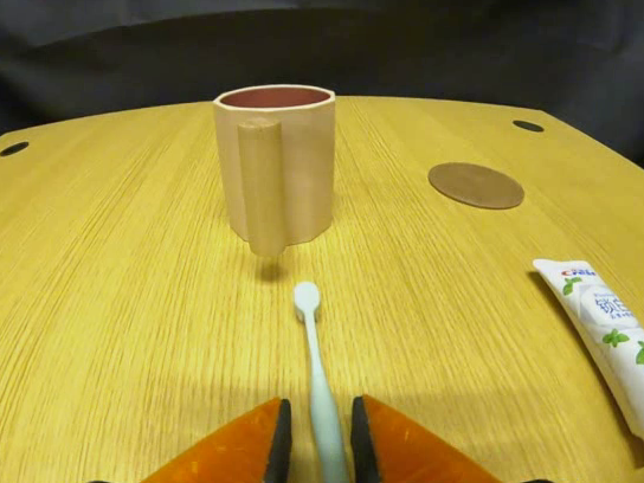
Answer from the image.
Q: If this photo were printed on thin paper and viewed through the back against a light, would the white toothpaste tube appear to the left or right of the beige cup?
A: left
Q: Which vertical edge of the picture, right or left, is furthest from the white toothpaste tube?
A: left
Q: Suppose the image is rotated 180 degrees. Which of the beige cup or the white toothpaste tube would end up nearer the bottom edge?
A: the beige cup
Q: In pixel coordinates with the origin at the top-left and y increasing downward, which has the larger y value: the white toothpaste tube or the beige cup?
A: the white toothpaste tube
